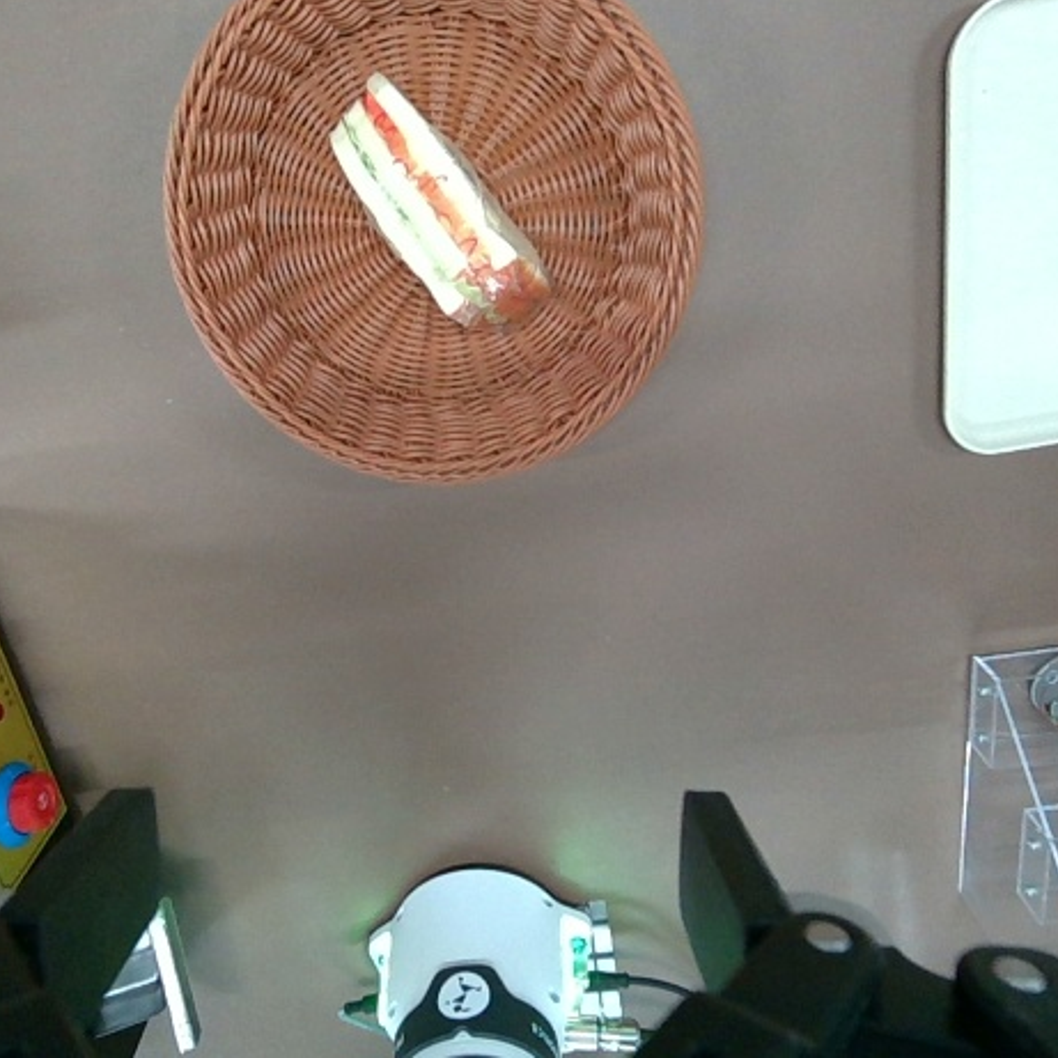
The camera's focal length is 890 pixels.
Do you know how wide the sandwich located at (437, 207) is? I'd say 5.3 cm.
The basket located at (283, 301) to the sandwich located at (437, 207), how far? About 14.8 cm, straight-line.
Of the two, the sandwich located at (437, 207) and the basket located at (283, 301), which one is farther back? It would be the basket.
